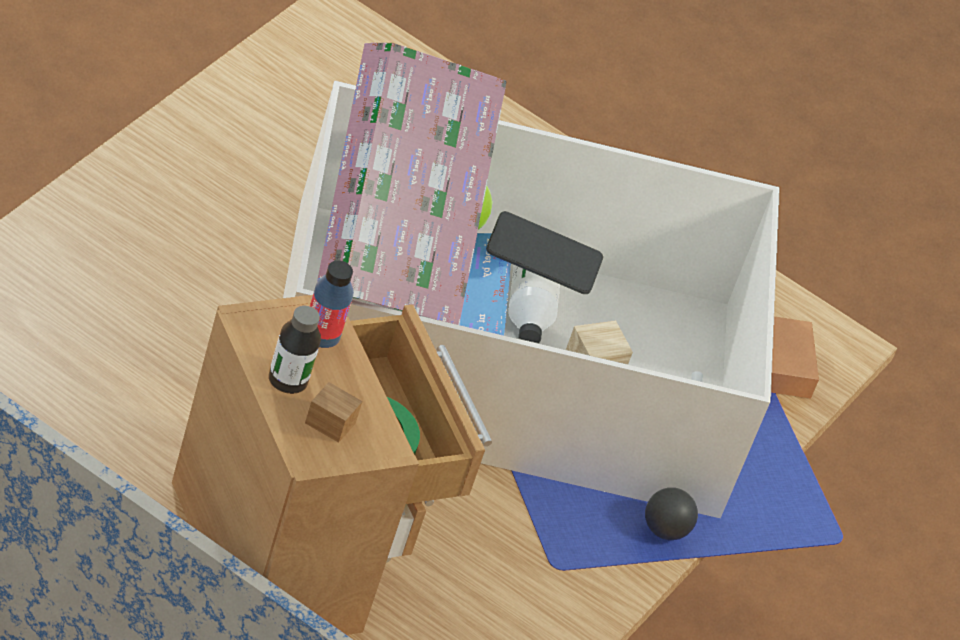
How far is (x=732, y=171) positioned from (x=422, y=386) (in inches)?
74.85

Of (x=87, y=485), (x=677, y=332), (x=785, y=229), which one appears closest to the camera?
(x=87, y=485)

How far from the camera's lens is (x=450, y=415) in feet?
13.812

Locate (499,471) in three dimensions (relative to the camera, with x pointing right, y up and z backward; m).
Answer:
(0.025, -0.192, -4.551)

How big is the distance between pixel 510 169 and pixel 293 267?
13.35 inches

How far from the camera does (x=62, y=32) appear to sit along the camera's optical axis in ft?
19.394

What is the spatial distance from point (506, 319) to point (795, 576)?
3.006 ft

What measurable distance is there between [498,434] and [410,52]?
1.637 feet

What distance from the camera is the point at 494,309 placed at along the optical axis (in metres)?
4.544

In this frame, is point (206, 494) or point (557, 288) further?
point (557, 288)

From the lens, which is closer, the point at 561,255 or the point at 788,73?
the point at 561,255

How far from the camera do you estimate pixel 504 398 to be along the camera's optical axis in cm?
446.6

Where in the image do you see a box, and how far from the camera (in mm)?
(413, 180), 4397 mm

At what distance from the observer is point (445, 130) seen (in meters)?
4.425

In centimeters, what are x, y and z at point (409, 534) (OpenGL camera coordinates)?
(-8.3, -25.3, -423.3)

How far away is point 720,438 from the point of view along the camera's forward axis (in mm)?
4482

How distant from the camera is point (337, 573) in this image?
13.783ft

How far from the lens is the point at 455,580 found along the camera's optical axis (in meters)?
4.405

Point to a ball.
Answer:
(671, 513)
